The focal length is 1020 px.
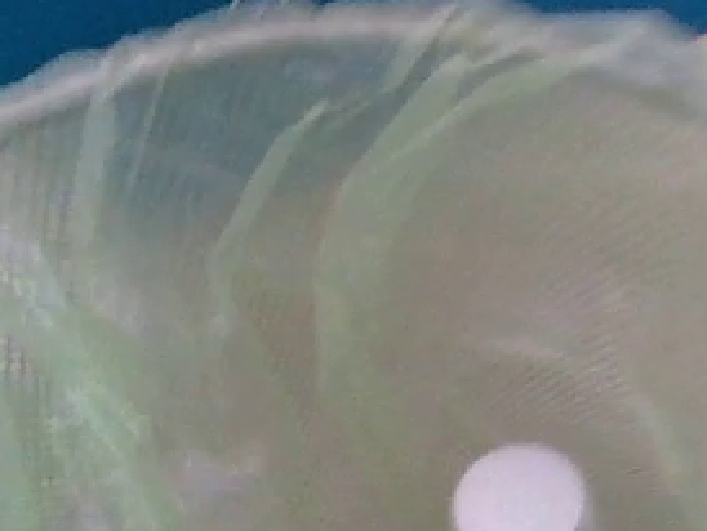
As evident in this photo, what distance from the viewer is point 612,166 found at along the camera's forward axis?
19.0cm

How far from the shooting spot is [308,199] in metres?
0.226

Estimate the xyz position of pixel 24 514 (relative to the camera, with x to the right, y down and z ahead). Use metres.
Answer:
(-0.079, 0.061, 0.257)

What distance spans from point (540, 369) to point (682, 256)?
0.073 m

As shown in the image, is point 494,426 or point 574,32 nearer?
point 574,32

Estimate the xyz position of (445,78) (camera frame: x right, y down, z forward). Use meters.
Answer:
(0.018, -0.035, 0.196)

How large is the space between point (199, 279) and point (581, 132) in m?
0.098

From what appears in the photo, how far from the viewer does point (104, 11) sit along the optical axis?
1.094 feet

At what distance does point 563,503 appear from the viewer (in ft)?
0.846

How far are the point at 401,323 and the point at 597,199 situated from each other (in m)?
0.073

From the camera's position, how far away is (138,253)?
234 millimetres

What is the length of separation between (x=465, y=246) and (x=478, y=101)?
0.133 ft

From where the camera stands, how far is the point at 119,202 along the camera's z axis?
224 millimetres

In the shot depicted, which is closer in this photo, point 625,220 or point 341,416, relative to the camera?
point 625,220

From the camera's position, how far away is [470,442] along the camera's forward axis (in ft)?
0.986

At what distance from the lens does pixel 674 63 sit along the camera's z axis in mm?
178

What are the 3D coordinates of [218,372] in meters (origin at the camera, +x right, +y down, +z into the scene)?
(-0.033, 0.027, 0.265)

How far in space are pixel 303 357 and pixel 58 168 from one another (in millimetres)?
79

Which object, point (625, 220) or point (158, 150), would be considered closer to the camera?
point (625, 220)

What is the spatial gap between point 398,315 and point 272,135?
0.061 meters

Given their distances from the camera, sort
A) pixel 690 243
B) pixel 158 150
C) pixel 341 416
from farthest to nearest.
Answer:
pixel 341 416 > pixel 158 150 > pixel 690 243

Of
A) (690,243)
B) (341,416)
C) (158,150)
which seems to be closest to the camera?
(690,243)

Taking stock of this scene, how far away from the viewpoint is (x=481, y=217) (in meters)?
0.219
